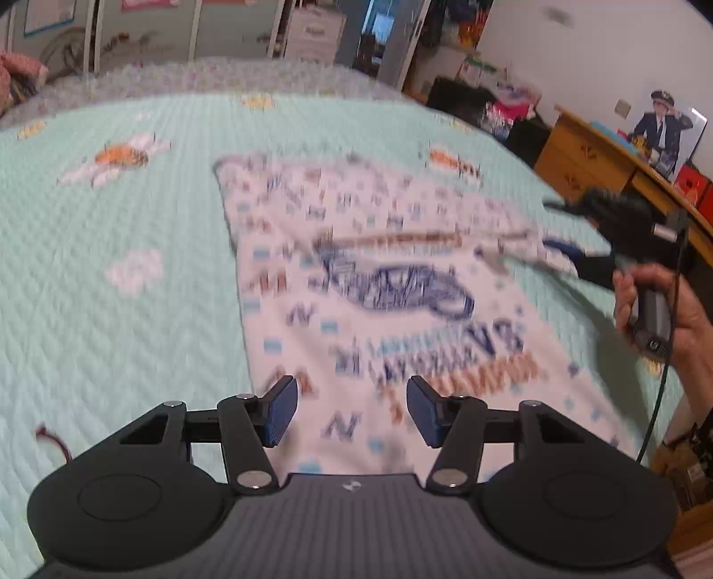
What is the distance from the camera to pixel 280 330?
0.223 m

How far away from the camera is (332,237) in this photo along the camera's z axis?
0.311 meters

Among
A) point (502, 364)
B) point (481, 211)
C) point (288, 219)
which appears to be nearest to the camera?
point (502, 364)

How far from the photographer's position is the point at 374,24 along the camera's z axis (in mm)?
3121

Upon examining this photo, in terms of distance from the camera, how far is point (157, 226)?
0.275 metres

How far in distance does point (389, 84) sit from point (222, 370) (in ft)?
9.684

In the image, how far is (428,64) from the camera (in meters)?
2.291

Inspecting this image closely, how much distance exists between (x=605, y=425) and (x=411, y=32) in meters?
2.761

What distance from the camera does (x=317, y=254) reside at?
28.9 centimetres

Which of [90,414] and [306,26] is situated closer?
[90,414]

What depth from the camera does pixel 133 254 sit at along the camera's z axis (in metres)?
0.243

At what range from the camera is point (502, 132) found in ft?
4.657

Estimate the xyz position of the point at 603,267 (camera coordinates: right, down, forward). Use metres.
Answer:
(0.277, -0.038, 0.287)

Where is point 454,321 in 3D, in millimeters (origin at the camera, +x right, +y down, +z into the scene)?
(87, 16, 269)

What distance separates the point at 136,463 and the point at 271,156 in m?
0.447

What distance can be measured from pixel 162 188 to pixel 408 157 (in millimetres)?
408

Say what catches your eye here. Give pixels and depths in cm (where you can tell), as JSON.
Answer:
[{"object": "white shirt", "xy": [401, 285], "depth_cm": 28.5}, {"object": "pink pillow", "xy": [24, 62]}, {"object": "wooden desk", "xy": [579, 156], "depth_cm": 101.3}, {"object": "bee motif", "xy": [120, 156], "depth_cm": 36.3}, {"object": "mint quilt", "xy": [112, 334], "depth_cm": 18.9}]

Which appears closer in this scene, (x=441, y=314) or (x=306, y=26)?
(x=441, y=314)
